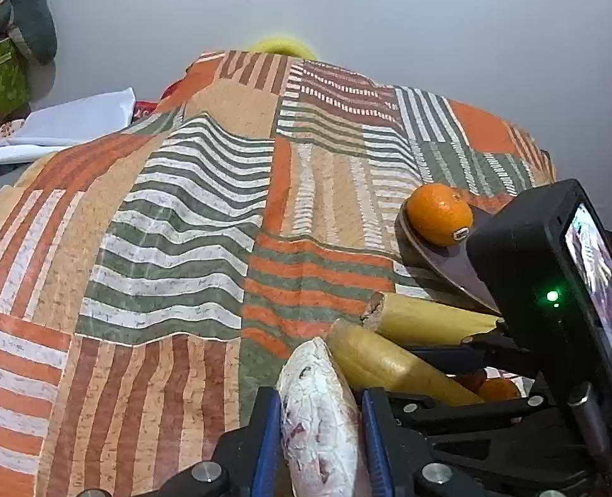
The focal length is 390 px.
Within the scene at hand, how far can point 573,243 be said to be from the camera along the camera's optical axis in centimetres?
10.1

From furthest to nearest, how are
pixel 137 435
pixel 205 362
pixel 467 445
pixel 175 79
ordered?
pixel 175 79 > pixel 205 362 > pixel 137 435 > pixel 467 445

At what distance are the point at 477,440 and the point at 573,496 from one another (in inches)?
1.83

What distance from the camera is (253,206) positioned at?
0.33 meters

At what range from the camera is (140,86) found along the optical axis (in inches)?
50.97

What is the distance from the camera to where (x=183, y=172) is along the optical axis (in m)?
0.31

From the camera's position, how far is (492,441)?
0.12 meters

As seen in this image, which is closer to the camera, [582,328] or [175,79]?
[582,328]

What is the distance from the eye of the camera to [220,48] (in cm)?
124.0

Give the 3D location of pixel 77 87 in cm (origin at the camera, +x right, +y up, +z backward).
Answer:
(-90.1, 66.8, -125.1)

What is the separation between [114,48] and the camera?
117.8 cm

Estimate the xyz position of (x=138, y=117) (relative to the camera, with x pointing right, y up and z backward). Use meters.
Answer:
(-0.354, 0.286, -0.735)

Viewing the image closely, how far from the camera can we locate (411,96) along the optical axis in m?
0.67

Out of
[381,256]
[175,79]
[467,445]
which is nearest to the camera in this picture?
[467,445]

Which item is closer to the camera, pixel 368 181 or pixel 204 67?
pixel 368 181

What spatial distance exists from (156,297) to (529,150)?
67.2 centimetres

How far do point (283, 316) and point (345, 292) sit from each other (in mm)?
52

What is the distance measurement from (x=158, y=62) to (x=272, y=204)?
4.074 ft

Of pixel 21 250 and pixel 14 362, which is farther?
pixel 21 250

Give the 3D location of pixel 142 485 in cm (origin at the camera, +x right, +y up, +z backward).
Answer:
(-8.3, -11.3, -15.2)

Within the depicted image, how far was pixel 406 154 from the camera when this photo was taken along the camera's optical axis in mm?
506

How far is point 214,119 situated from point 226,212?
16.9cm

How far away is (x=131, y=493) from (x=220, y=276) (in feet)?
0.48
